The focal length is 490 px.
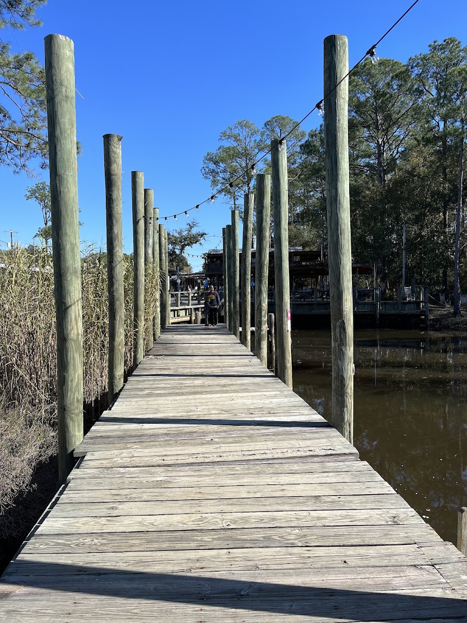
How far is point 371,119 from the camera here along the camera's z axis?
1389 inches

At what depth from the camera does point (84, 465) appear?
3355 mm

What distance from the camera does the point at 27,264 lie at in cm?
667

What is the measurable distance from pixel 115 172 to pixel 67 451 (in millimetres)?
3547

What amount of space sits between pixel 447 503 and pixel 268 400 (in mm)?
2631

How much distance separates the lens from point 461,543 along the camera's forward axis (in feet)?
8.53

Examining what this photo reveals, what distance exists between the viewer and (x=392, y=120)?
34531 mm

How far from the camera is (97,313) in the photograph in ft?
23.9

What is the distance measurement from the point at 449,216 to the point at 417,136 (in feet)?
20.2

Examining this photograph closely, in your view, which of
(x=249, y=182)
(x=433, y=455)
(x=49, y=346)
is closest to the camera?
(x=49, y=346)

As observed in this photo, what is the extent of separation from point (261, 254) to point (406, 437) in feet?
13.5

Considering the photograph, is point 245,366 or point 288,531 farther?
point 245,366

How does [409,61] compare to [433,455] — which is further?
[409,61]

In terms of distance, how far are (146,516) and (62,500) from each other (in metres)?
0.56

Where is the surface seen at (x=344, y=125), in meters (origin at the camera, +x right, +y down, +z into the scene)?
(0.95, -1.59, 4.22)

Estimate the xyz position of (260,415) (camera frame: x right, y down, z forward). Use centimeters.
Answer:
(25, 97, 459)

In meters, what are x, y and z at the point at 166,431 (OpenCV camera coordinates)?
(-0.56, 1.00, 4.13)

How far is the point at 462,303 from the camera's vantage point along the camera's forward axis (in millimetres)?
31422

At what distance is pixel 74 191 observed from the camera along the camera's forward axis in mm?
3783

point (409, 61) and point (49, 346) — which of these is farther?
point (409, 61)

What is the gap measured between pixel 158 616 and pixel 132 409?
317 centimetres

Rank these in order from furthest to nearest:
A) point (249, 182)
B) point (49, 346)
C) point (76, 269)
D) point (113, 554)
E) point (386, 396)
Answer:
point (249, 182), point (386, 396), point (49, 346), point (76, 269), point (113, 554)

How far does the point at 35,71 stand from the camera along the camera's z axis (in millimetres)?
8492
